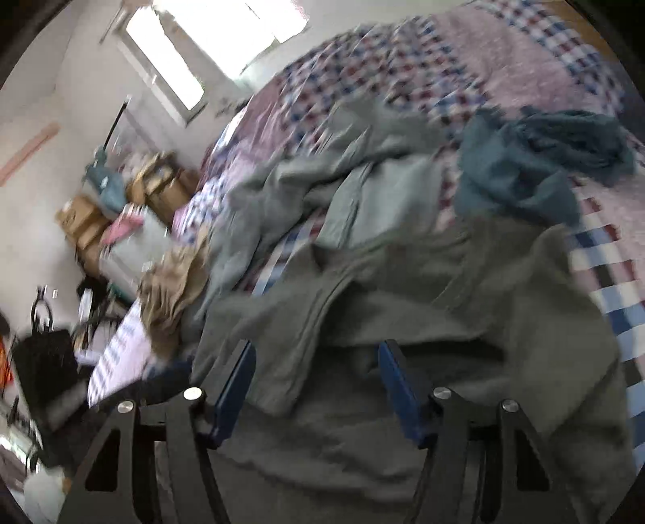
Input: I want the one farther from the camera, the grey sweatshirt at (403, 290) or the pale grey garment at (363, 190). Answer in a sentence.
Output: As for the grey sweatshirt at (403, 290) and the pale grey garment at (363, 190), the farther away is the pale grey garment.
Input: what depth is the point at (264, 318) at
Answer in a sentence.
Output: From the lens, the point at (264, 318) is about 0.228 metres away.
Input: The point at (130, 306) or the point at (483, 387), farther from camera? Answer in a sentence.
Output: Between the point at (483, 387) and the point at (130, 306), the one that lies farther from the camera is the point at (130, 306).
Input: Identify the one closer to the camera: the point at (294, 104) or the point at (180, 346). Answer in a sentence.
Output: Weighing the point at (294, 104) against the point at (180, 346) for camera distance, the nearer is the point at (180, 346).
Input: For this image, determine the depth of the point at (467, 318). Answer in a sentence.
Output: The point at (467, 318) sits 0.159 metres from the camera.
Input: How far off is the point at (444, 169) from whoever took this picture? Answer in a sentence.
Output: The point at (444, 169) sits 0.311 metres from the camera.
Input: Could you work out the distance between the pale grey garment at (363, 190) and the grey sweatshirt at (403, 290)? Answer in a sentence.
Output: The vector from the pale grey garment at (363, 190) to the grey sweatshirt at (403, 290) has a length of 0.200 metres.
